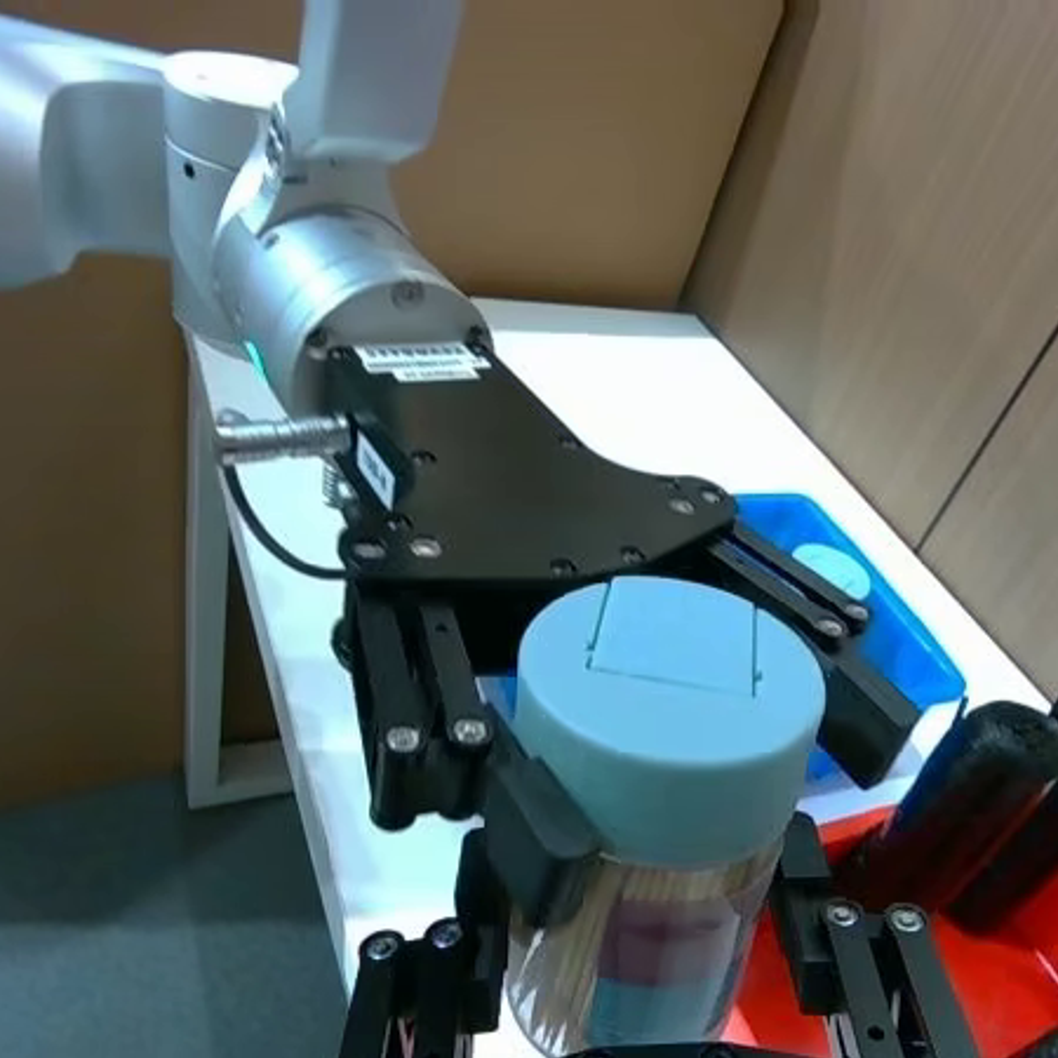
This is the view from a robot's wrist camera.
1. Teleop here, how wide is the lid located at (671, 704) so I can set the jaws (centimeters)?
Width-wise, the lid located at (671, 704) comes in at 4.1 cm.
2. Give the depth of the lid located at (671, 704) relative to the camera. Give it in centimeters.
The distance between the lens and the lid located at (671, 704) is 12.5 cm.
